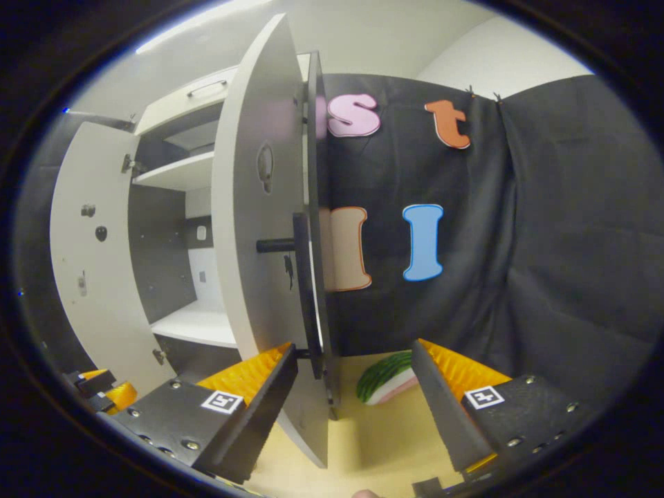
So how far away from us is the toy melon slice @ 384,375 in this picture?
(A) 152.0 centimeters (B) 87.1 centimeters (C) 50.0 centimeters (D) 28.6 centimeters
C
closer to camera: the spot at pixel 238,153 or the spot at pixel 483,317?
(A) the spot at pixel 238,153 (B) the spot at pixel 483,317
A
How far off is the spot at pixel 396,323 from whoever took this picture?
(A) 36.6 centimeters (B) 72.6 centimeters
B
